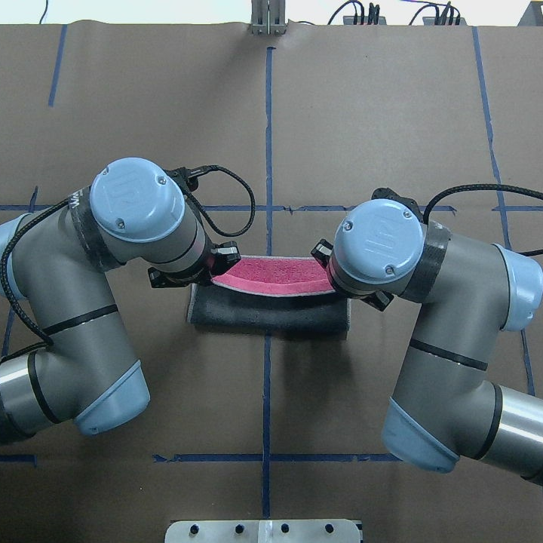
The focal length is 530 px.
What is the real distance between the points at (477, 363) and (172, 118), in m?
0.713
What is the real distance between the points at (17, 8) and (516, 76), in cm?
108.5
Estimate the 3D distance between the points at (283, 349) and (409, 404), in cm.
34.6
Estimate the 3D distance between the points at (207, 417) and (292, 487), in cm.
15.6
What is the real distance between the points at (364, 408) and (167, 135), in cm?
57.7
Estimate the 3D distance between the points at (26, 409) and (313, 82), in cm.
75.9
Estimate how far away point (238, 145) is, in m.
0.940
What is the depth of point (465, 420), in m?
0.476
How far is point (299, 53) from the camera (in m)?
1.019
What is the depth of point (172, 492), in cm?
73.9
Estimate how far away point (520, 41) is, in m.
1.028
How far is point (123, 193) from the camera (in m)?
0.470
